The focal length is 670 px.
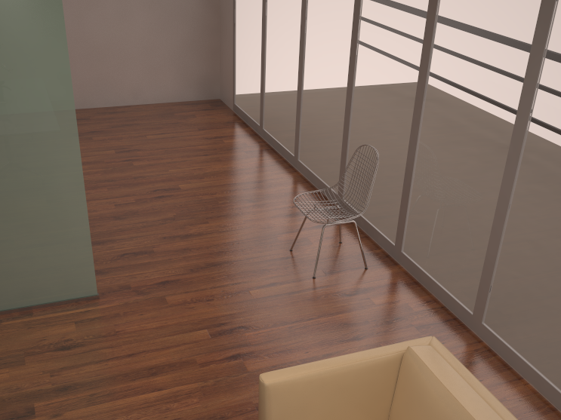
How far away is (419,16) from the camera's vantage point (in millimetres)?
4588

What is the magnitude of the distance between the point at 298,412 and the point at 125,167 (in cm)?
458

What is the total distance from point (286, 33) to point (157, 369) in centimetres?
396

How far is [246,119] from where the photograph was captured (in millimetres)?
8184

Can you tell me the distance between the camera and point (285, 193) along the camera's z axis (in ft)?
20.9

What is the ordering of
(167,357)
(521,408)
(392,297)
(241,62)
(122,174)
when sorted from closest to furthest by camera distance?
(521,408)
(167,357)
(392,297)
(122,174)
(241,62)

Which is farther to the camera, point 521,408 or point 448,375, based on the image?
point 521,408

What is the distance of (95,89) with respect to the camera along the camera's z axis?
849 cm

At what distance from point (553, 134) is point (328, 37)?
2.78 meters

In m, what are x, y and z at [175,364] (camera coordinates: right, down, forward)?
(-0.64, 0.94, 3.98)

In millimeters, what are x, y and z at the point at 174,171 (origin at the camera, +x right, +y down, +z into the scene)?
(-1068, -381, 6765)

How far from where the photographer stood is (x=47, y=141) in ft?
13.3

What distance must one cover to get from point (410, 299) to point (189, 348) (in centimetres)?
164

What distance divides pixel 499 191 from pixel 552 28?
963mm

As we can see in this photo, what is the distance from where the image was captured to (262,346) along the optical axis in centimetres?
418

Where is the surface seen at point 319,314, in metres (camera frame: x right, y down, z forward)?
(0.26, 0.72, 4.53)

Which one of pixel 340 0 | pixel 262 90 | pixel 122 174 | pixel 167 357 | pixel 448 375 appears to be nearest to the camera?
pixel 448 375

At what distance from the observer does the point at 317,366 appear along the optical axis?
276 centimetres

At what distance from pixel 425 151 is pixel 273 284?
1.44 metres

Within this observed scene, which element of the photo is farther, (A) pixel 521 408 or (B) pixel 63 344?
(B) pixel 63 344

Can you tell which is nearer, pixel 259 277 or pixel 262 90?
pixel 259 277

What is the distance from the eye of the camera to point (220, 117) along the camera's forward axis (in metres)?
8.43

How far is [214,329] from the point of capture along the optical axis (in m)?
4.33
